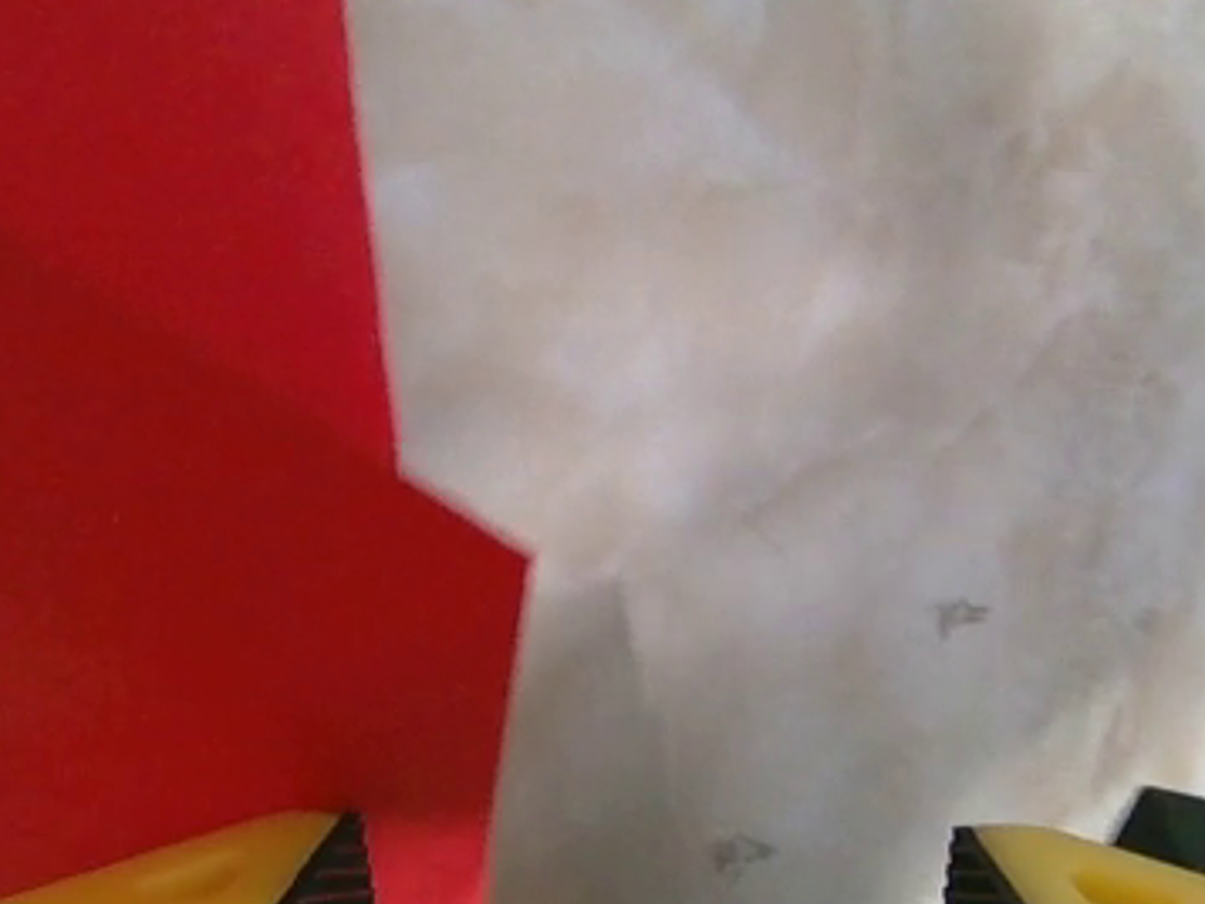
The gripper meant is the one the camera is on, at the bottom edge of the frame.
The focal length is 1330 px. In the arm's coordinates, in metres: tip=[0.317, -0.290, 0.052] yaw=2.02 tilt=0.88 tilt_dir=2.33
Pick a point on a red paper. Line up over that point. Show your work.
Red paper: pixel (1, 497)
Where the gripper would land: (475, 790)
Gap right in the picture ≈ -0.030 m
Gap up in the picture ≈ 0.029 m
Picture right, in the arm's axes = (cos(yaw), sin(yaw)) = (cos(2.02), sin(2.02)) = (-0.434, 0.901)
Picture up, in the arm's axes = (-sin(yaw), cos(yaw)) = (-0.901, -0.434)
Move = gap right × picture right + gap up × picture up = -0.030 × (-0.434, 0.901) + 0.029 × (-0.901, -0.434) = (-0.013, -0.040) m
Target = tip + move = (0.317, -0.290) + (-0.013, -0.040) = (0.304, -0.330) m
Distance to move = √((-0.013)² + (-0.040)²) = 0.042 m
Lined up to begin with (within 0.02 m)? 0.042 ≥ 0.02, so no
